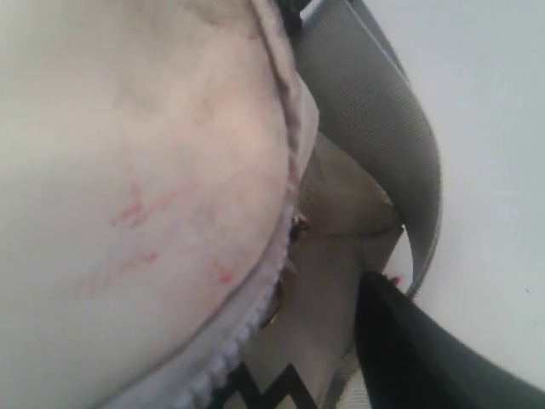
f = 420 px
From the camera's viewpoint, the farther of the spot at 542,113 and the spot at 467,279 is the spot at 542,113.
The depth at the spot at 532,97 is 9.3 inches.
Of the pair the spot at 463,21 and the spot at 403,350, the one farther out is the spot at 463,21.
As the crow flies, the spot at 467,279 to the spot at 532,97 is 4.6 inches.
The spot at 447,34 is at a depth of 9.4 inches.
